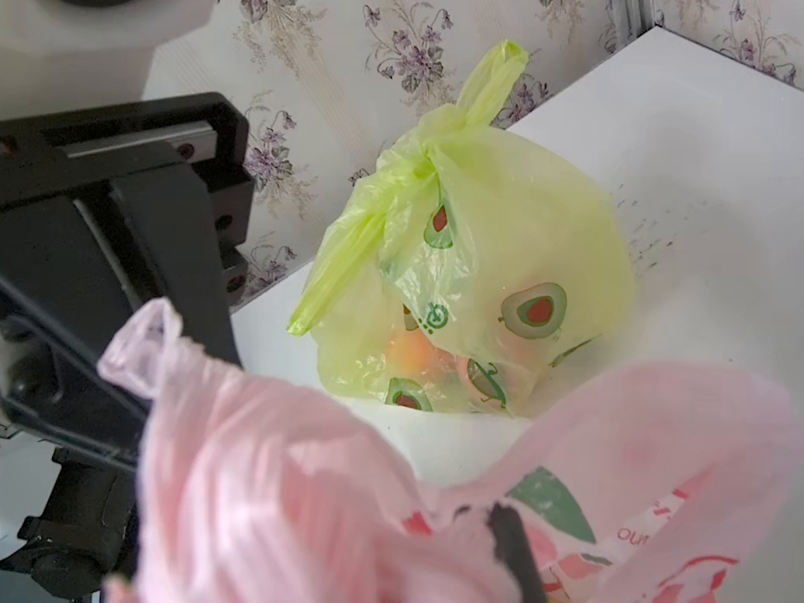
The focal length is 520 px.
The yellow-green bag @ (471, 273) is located 26 centimeters from the end effector's fingertips.
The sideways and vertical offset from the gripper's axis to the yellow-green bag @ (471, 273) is 1 centimeter to the left and 9 centimeters down.
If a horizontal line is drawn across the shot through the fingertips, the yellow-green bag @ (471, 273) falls above it.
